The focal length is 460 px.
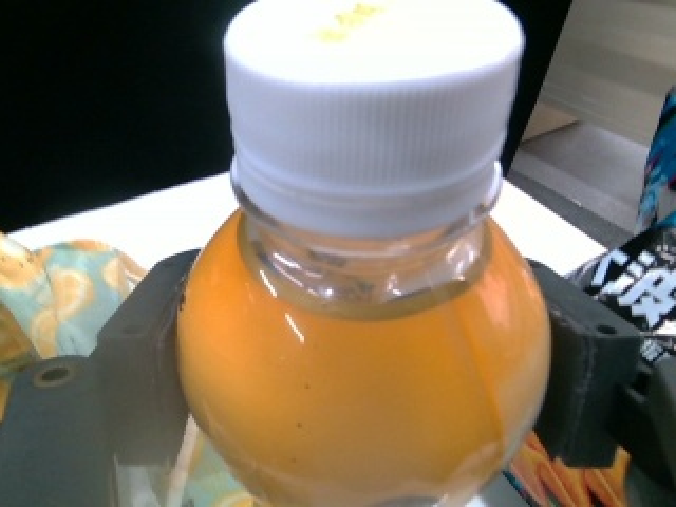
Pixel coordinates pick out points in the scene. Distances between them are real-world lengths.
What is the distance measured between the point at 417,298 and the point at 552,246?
39.2 cm

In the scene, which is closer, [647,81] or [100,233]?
[100,233]

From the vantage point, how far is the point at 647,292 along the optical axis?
18.6 centimetres

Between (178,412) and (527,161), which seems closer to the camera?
(178,412)

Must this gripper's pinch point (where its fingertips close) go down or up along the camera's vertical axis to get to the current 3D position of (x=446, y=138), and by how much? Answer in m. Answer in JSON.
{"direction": "up", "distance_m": 0.019}

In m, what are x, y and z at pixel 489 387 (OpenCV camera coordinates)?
(0.021, 0.019, 0.066)

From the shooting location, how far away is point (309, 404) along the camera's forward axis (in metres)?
0.062

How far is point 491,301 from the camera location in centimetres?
6.8

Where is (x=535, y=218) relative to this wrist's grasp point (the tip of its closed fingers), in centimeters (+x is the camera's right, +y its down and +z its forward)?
(18.6, -3.9, 33.7)

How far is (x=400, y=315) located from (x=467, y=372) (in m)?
0.013

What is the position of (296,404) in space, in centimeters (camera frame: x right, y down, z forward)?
(-0.6, 2.1, 6.2)

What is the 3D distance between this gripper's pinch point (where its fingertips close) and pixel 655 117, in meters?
1.518

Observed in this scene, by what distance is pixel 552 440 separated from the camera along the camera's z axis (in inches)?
3.25

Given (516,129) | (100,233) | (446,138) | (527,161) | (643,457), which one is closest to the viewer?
(446,138)

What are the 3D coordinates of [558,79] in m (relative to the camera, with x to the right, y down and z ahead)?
(0.698, -0.555, 1.507)

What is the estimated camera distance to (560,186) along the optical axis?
163.3cm

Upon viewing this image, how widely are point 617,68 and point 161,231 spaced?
1411 mm

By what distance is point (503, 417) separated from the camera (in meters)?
0.068

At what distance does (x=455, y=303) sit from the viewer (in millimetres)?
65

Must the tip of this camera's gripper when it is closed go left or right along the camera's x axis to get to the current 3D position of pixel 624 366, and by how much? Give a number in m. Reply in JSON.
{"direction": "right", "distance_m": 0.045}

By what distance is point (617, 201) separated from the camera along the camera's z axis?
5.119 ft

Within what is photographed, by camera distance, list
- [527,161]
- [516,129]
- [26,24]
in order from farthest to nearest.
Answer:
[527,161] → [516,129] → [26,24]

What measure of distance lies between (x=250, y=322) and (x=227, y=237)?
0.052 ft

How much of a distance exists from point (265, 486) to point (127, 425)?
0.023 metres

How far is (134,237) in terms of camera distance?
0.414 meters

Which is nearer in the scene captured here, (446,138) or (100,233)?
(446,138)

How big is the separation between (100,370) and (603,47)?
5.315 feet
